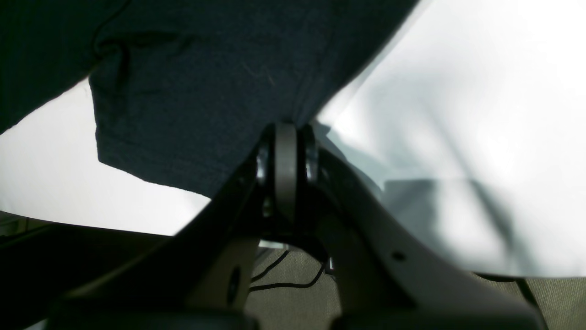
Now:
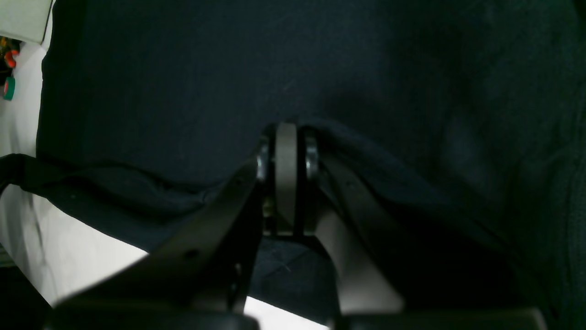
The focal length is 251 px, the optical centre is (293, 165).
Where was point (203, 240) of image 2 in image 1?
on the gripper
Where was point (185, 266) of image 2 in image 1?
on the gripper
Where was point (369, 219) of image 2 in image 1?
on the gripper
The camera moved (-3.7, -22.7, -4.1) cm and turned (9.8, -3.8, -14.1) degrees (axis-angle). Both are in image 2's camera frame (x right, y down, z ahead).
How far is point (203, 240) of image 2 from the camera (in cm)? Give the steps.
Match in image 1: it moves with the camera, so can't triangulate
Estimated depth: about 6.0 cm
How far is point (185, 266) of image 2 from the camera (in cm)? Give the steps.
Match in image 1: it moves with the camera, so can't triangulate
Estimated depth: about 5.3 cm
